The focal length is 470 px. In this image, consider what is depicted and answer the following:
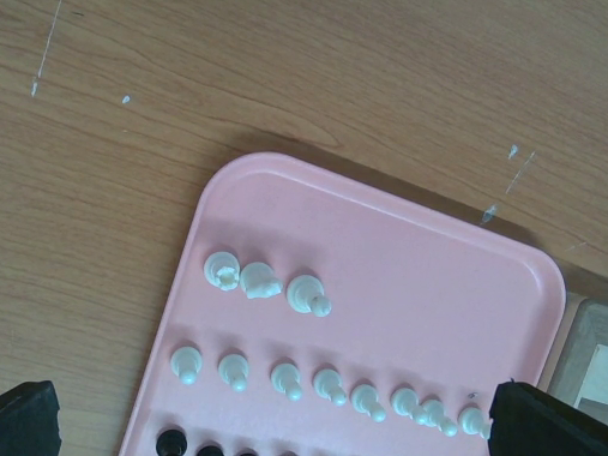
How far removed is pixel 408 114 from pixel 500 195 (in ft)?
0.24

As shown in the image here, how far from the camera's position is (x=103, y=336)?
0.22 metres

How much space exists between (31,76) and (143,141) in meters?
0.06

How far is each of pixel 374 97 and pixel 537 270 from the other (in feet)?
0.46

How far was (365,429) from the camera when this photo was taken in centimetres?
26.7

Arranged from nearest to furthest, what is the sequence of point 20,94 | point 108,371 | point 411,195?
point 20,94 < point 108,371 < point 411,195

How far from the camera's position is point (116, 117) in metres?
0.22

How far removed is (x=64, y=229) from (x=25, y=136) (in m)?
0.05

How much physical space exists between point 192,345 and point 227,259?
4.8 centimetres

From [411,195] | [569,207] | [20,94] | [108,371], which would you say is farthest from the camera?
[569,207]

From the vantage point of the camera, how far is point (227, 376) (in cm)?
23.2

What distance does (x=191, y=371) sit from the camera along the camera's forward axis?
21.8 centimetres

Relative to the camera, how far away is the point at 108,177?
0.22 meters

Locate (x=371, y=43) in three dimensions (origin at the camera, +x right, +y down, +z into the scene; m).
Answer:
(0.034, -0.095, 0.247)

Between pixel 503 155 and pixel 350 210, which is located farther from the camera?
pixel 503 155

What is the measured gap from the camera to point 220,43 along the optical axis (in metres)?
0.23

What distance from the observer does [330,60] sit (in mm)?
242

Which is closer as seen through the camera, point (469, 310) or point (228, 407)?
point (228, 407)

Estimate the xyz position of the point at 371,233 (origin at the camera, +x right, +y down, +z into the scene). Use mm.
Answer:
(36, 3, 255)

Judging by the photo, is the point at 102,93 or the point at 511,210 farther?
the point at 511,210

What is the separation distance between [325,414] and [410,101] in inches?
6.98

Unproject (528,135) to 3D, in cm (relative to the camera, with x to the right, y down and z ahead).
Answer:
(12.8, -5.3, 27.9)

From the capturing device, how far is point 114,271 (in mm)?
223
